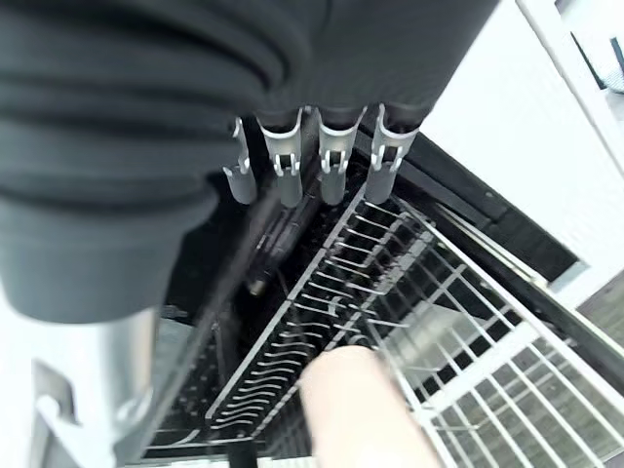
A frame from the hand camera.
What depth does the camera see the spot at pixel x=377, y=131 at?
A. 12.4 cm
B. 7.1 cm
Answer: A.
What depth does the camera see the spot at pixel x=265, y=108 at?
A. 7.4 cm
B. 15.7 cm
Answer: A.
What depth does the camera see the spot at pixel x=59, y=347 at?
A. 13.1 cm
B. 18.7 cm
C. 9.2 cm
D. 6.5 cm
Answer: C.
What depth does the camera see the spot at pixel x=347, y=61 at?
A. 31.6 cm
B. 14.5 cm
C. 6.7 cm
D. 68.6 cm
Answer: C.
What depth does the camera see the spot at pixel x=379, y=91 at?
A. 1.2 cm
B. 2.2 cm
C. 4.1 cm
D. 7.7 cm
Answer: D.
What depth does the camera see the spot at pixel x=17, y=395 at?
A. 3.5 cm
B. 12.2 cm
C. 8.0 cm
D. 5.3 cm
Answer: B.
